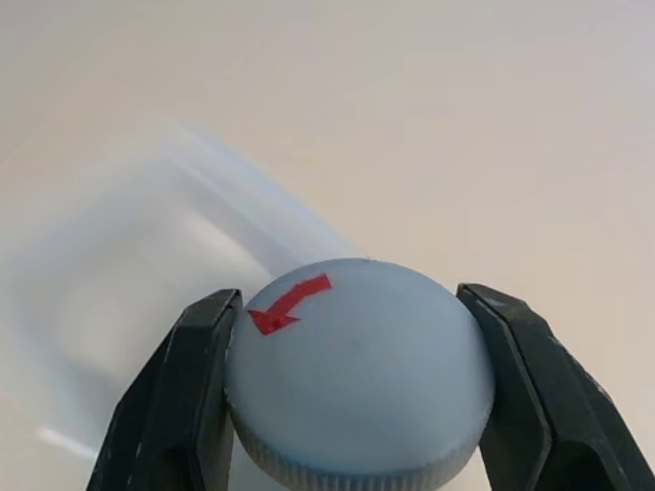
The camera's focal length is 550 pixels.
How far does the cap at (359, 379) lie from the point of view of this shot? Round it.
The depth is 4 in.
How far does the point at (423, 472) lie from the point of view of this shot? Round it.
The depth is 4 in.
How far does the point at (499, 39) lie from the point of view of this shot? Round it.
The depth is 13 in.
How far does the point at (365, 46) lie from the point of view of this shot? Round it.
The depth is 13 in.
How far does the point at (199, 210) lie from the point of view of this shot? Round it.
The depth is 10 in.
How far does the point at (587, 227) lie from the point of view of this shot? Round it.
The depth is 9 in.
